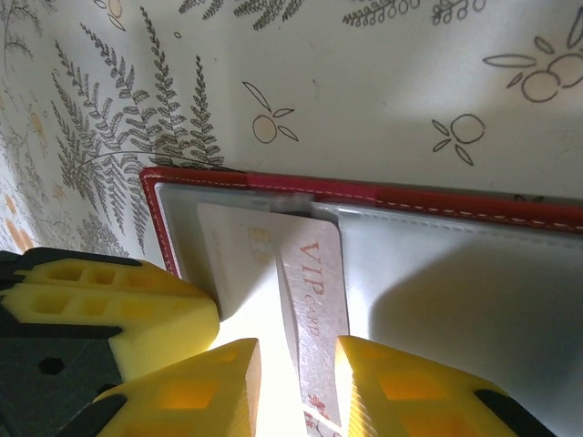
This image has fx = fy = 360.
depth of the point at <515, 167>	0.064 m
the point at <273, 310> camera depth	0.118 m
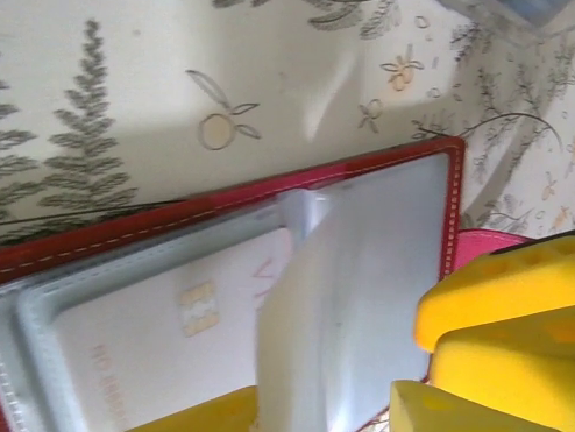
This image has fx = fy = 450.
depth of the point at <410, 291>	0.158 m
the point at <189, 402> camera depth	0.104 m
